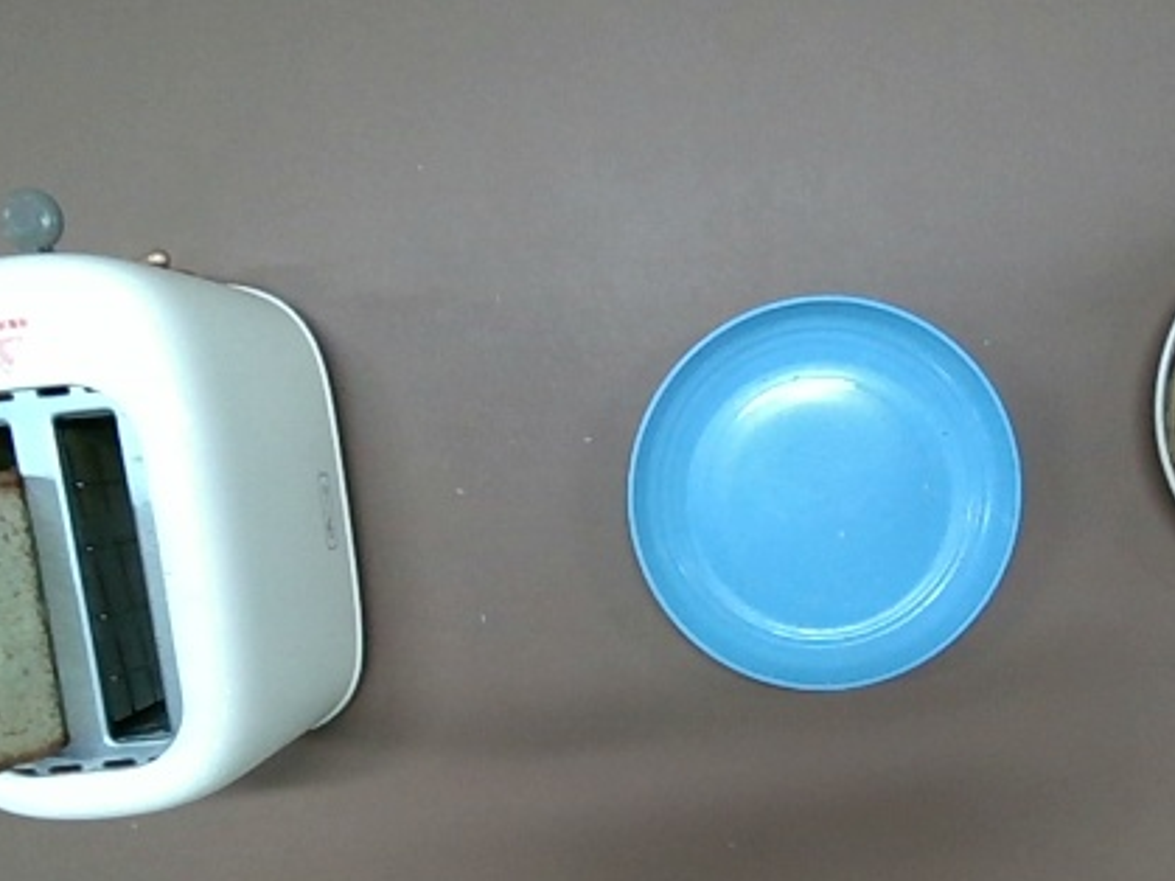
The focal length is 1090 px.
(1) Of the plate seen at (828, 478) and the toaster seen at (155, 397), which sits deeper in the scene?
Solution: Farther: the plate
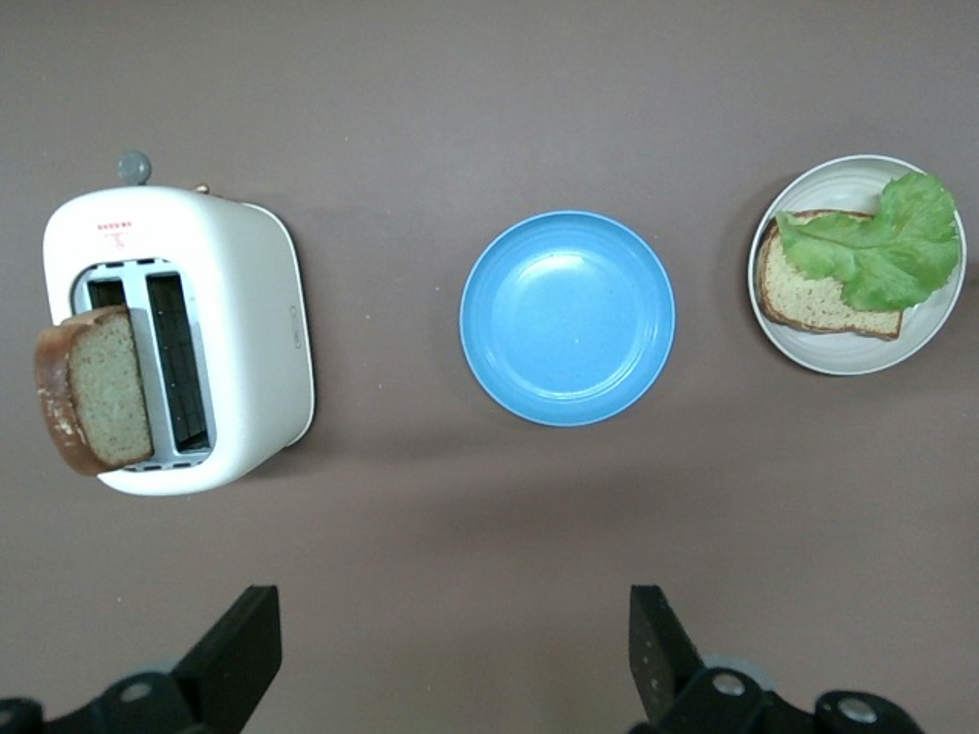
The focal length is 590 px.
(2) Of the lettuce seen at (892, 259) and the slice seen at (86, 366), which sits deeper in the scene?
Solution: Farther: the lettuce
